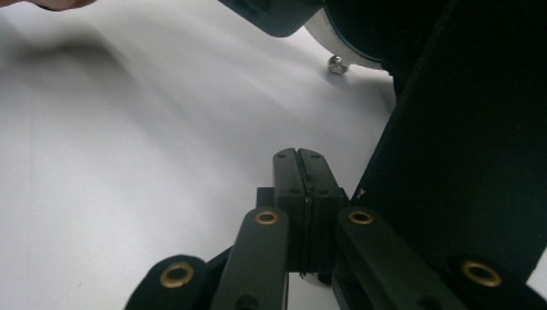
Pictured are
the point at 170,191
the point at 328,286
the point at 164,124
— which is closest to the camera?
the point at 328,286

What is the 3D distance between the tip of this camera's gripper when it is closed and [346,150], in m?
0.038

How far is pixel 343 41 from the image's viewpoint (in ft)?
0.393

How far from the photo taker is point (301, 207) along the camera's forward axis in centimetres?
7.3

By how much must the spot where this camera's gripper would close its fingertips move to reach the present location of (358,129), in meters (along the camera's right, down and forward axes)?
(0.035, -0.019, 0.032)

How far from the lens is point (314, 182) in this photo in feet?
0.262

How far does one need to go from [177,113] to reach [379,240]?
12.3cm

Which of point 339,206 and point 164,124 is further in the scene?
point 164,124

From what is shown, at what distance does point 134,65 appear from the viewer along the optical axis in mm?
169

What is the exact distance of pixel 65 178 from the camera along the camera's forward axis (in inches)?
4.99

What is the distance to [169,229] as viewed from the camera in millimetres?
115

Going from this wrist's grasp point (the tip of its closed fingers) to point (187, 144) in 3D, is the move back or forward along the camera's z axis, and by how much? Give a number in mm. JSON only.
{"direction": "forward", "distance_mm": 26}

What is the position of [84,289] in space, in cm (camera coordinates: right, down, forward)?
(-6.9, 5.0, 10.2)

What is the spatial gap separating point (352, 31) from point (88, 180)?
134 mm

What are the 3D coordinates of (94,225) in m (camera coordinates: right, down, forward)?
(-0.074, 0.029, 0.115)

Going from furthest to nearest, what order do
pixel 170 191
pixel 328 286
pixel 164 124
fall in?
pixel 164 124, pixel 170 191, pixel 328 286

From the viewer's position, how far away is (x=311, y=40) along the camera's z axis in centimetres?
18.6

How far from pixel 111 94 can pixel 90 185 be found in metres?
0.057

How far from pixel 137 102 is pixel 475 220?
0.514ft

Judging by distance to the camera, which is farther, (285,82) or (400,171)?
(285,82)

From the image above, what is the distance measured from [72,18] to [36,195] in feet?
0.454

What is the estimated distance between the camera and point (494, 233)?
69mm

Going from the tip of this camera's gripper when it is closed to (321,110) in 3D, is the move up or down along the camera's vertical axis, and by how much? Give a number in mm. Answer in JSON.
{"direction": "up", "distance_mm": 31}

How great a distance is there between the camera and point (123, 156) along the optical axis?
0.438ft

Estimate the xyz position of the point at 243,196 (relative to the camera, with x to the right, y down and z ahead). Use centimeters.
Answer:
(-1.3, 1.9, 12.3)

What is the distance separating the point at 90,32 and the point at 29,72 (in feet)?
0.150

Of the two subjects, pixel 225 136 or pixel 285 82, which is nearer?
pixel 225 136
